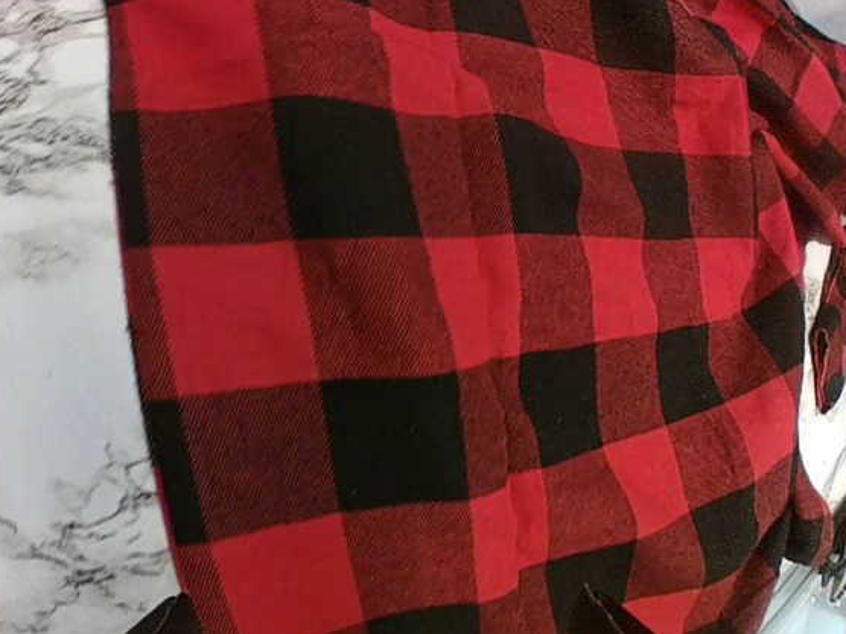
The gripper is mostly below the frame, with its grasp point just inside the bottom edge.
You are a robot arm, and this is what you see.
How far must the arm move sideways so the gripper is aligned with the flannel @ column 464, row 240? Answer in a sentence.

To line the gripper up with the flannel @ column 464, row 240, it needs to move 2.4 centimeters right.

From the camera, how far is the flannel @ column 464, row 240? Answer in a sentence.

Seen from the camera, the flannel @ column 464, row 240 lies at a depth of 15.2 centimeters.

To center the gripper's aim on the flannel @ column 464, row 240, which vertical direction in the camera picture? Answer in a sentence.

To line up on the flannel @ column 464, row 240, the camera view shows the gripper should go up.

